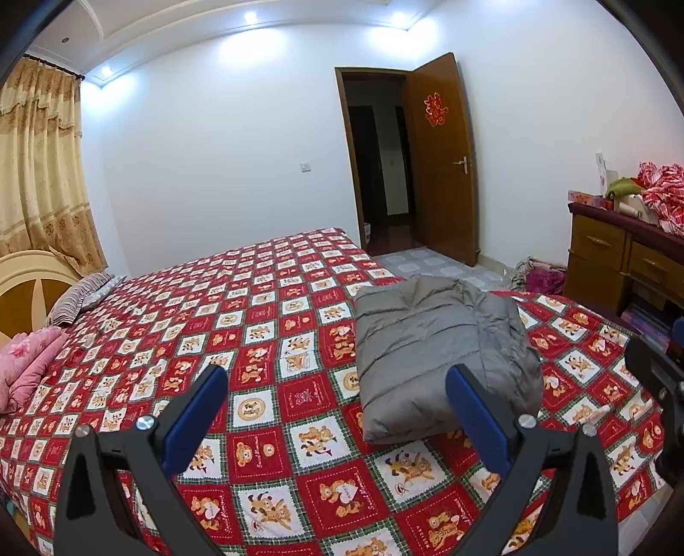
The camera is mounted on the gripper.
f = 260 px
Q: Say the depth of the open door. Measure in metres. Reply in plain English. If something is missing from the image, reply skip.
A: The distance between the lens and the open door is 2.15 m.
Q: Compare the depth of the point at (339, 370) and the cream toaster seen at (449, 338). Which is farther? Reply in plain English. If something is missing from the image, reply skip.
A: skip
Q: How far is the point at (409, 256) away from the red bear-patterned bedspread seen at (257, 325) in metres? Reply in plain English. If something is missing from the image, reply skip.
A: distance from the point at (409, 256) to the red bear-patterned bedspread seen at (257, 325) is roughly 2.34 m
